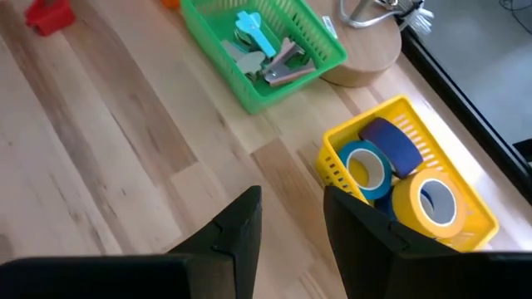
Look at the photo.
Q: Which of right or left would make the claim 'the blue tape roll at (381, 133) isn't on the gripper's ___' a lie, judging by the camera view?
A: right
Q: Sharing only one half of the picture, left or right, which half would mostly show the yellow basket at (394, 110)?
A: right
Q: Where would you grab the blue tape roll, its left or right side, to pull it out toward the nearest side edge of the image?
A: right
